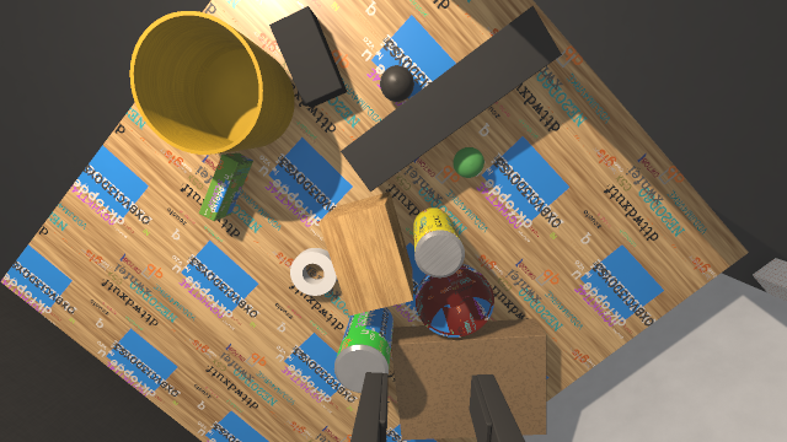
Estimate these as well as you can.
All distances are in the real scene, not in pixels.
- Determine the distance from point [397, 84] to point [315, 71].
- 0.101 metres
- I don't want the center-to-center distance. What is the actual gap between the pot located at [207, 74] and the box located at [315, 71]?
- 0.011 metres
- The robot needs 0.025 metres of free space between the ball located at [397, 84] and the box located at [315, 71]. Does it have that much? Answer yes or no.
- yes
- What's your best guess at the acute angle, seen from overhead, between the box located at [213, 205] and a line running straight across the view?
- 62 degrees
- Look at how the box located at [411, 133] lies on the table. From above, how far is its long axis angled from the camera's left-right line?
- 36 degrees
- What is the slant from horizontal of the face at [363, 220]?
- 0 degrees
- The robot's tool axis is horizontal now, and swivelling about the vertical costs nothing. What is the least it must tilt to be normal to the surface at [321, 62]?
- 89 degrees
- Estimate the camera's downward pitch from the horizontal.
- 77 degrees
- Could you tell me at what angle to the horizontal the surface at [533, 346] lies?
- 0 degrees
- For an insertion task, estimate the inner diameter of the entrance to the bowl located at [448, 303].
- 0.098 metres
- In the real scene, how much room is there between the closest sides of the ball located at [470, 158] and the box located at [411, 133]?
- 0.026 metres
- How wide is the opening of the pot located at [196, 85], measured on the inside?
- 0.132 metres
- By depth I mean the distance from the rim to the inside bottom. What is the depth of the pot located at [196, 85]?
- 0.112 metres
